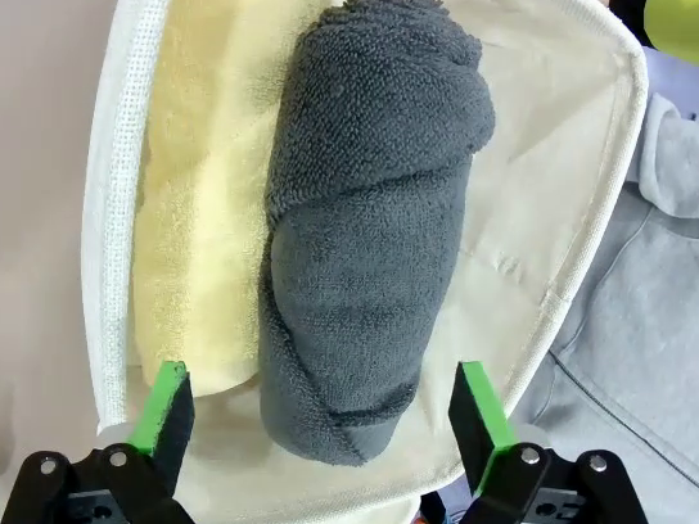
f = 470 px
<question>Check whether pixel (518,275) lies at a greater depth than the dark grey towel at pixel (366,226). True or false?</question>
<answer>True</answer>
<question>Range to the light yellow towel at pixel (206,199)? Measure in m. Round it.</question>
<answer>0.17 metres</answer>
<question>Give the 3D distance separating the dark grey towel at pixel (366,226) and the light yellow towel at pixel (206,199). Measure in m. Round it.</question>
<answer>0.07 metres</answer>
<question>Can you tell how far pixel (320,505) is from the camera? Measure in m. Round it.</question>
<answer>0.23 metres</answer>
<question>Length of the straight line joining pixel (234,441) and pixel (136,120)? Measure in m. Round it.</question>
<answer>0.21 metres</answer>
